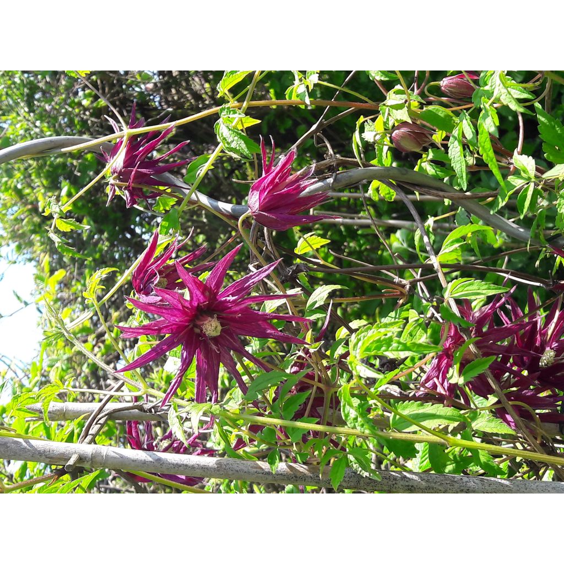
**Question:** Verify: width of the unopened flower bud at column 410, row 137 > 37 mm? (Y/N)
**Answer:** N

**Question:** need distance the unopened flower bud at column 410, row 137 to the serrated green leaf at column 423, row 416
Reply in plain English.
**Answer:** Just about 189 mm.

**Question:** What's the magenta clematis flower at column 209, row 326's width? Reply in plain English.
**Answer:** Around 82 mm, I'd say.

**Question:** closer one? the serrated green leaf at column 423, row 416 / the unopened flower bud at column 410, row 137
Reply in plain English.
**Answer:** The serrated green leaf is nearer.

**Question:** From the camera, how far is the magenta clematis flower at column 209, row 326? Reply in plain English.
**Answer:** Looks like 374 mm.

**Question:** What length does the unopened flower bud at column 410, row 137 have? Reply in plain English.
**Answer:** I'd put the unopened flower bud at column 410, row 137 at 24 mm.

